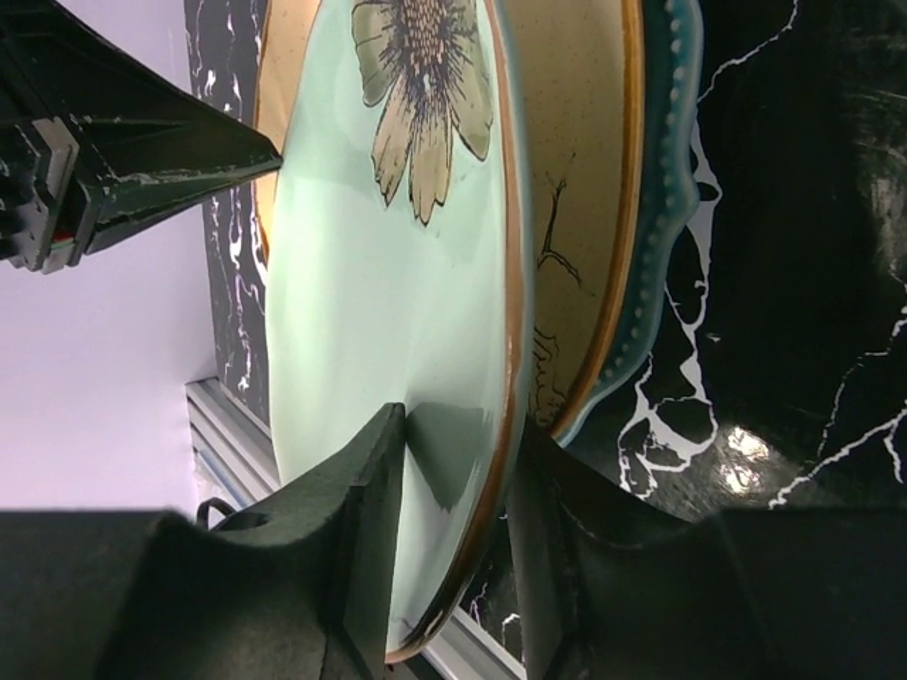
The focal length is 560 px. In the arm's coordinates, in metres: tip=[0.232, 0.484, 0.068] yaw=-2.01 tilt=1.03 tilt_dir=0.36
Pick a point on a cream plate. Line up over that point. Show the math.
Cream plate: pixel (401, 258)
Spot straight below the gripper: (452, 418)
Error right in the picture ~ -0.020 m
Error up in the picture ~ 0.042 m
Picture right, in the arm's axes = (cos(yaw), sin(yaw)) = (cos(-2.01), sin(-2.01)) = (-0.425, -0.905)
Picture up, in the arm's axes = (-sin(yaw), cos(yaw)) = (0.905, -0.425)
Move = error right * picture right + error up * picture up = -0.020 * (-0.425, -0.905) + 0.042 * (0.905, -0.425) = (0.047, 0.000) m
New position = tip + move = (0.232, 0.484) + (0.047, 0.000) = (0.279, 0.484) m
Length of the move = sqrt(0.047**2 + 0.000**2) = 0.047 m
Already lined up (within 0.02 m)? 0.047 >= 0.02, so no
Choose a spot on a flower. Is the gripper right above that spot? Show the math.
Flower: pixel (417, 46)
Spot straight below the gripper: (452, 418)
Error right in the picture ~ -0.018 m
Error up in the picture ~ 0.097 m
Picture right, in the arm's axes = (cos(yaw), sin(yaw)) = (cos(-2.01), sin(-2.01)) = (-0.425, -0.905)
Picture up, in the arm's axes = (-sin(yaw), cos(yaw)) = (0.905, -0.425)
Move = error right * picture right + error up * picture up = -0.018 * (-0.425, -0.905) + 0.097 * (0.905, -0.425) = (0.095, -0.025) m
New position = tip + move = (0.232, 0.484) + (0.095, -0.025) = (0.327, 0.459) m
Length of the move = sqrt(0.095**2 + (-0.025)**2) = 0.098 m
Lined up (within 0.02 m)? 0.098 >= 0.02, so no
